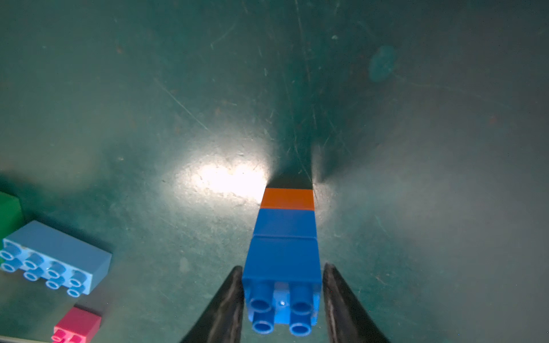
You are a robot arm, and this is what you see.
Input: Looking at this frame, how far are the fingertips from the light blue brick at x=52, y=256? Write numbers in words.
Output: Nineteen centimetres.
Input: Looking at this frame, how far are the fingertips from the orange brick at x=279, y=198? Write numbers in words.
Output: Four centimetres.
